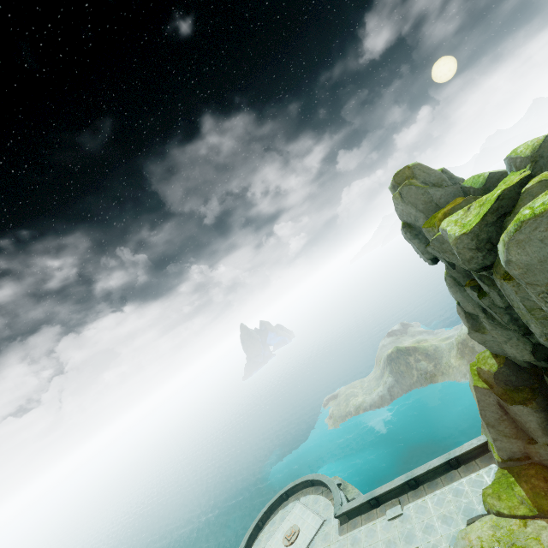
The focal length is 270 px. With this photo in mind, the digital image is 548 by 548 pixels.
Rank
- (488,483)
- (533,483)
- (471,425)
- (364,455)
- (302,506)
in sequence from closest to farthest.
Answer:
(533,483) → (488,483) → (302,506) → (471,425) → (364,455)

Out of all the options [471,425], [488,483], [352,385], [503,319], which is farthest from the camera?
[352,385]

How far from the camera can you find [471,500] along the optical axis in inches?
738

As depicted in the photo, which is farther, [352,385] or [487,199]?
[352,385]

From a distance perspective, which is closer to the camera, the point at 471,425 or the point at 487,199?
the point at 487,199

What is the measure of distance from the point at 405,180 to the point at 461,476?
875 inches

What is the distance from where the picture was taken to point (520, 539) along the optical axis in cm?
1484

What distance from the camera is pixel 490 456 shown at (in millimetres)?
20531

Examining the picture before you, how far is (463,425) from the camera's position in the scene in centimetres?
4225

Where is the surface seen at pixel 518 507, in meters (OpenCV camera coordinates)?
(14.25, 13.61, 15.98)

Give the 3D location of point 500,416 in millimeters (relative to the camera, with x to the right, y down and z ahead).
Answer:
(15278, 9618, 18484)

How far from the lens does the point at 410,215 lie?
55.8 ft

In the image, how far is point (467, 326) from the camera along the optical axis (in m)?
18.6

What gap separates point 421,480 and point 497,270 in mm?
21434

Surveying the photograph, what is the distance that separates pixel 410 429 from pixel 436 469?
3222 centimetres

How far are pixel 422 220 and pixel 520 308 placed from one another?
839cm

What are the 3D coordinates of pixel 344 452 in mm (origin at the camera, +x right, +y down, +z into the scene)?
(13970, 35307, 54188)

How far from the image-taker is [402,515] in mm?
21016

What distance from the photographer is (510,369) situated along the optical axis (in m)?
18.2

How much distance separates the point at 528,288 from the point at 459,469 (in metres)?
22.7

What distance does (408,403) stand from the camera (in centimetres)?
5297

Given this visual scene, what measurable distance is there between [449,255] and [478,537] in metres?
17.1

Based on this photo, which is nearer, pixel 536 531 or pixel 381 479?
pixel 536 531
